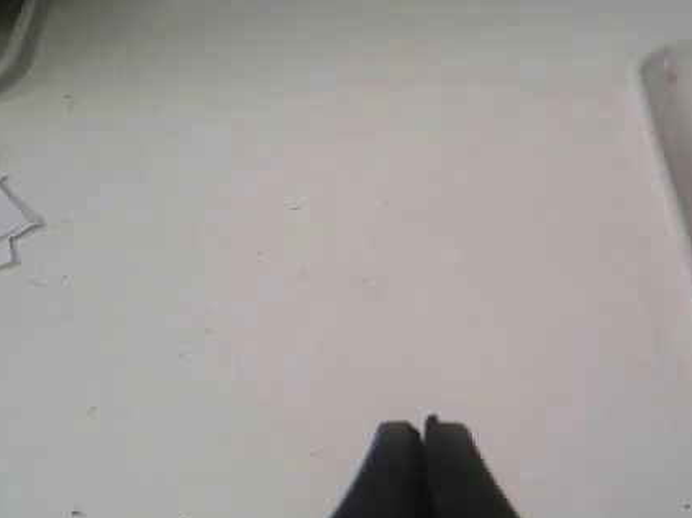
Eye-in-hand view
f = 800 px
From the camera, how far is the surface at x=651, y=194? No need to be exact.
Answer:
35 centimetres
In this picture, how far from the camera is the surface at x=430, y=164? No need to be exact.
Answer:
38 centimetres
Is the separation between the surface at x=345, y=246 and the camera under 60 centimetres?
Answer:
yes
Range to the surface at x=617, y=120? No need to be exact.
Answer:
39 centimetres
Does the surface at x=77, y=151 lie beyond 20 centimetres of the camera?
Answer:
yes
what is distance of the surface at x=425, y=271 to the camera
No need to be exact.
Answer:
33 centimetres
